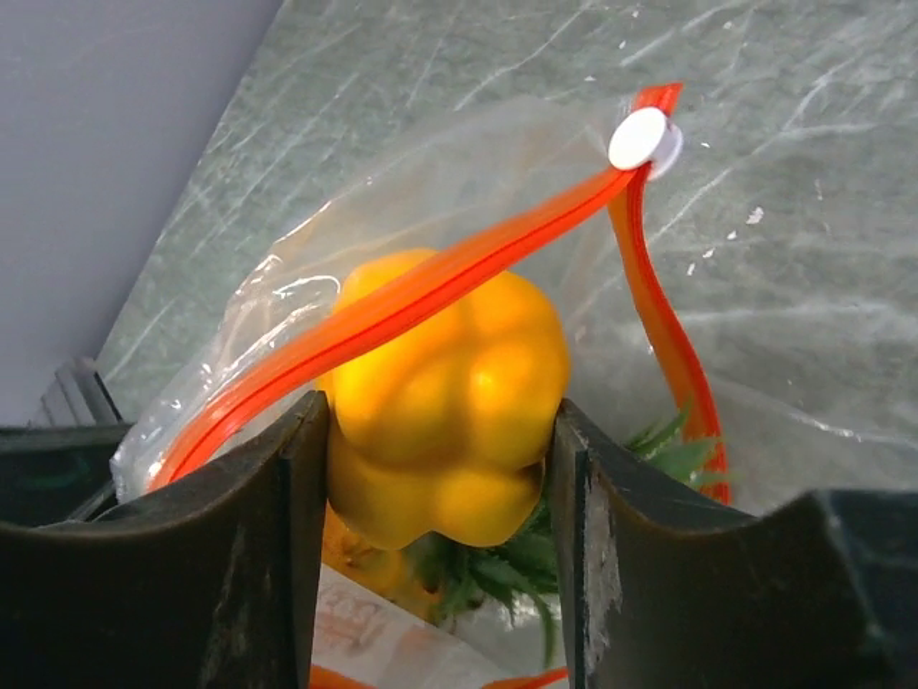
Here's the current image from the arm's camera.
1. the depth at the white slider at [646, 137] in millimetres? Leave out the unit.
143
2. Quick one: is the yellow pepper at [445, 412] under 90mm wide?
yes
